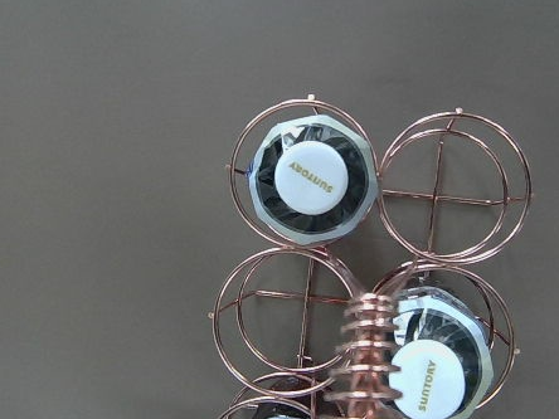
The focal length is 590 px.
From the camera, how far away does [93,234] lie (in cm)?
48.0

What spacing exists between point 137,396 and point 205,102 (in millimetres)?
238

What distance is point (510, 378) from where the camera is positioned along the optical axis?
0.426 meters

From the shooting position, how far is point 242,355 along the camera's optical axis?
45.8cm

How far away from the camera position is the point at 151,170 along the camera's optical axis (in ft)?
1.555

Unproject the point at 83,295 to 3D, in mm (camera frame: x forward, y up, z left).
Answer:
(480, -68, 155)

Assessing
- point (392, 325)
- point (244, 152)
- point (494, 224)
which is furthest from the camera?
point (244, 152)

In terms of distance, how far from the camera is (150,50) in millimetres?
477

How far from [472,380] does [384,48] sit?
27.1 centimetres

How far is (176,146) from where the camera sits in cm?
47.1

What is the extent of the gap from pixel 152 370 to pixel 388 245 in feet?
0.686

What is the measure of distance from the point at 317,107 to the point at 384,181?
77 mm

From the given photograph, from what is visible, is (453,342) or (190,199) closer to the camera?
(453,342)

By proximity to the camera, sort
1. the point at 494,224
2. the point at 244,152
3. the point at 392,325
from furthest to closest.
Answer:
the point at 244,152 > the point at 494,224 > the point at 392,325

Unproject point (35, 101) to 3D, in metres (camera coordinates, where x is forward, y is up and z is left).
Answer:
(0.491, 0.088, 0.197)

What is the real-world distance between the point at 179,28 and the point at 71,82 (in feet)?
0.323

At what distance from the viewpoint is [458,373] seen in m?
0.269

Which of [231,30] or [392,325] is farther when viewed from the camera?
[231,30]

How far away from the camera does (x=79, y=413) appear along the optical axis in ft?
1.567

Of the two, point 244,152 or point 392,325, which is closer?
point 392,325

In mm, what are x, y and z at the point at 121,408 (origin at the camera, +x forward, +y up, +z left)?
(472, -157, 124)

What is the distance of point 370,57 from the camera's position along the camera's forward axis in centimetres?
44.9

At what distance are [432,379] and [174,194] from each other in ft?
0.884
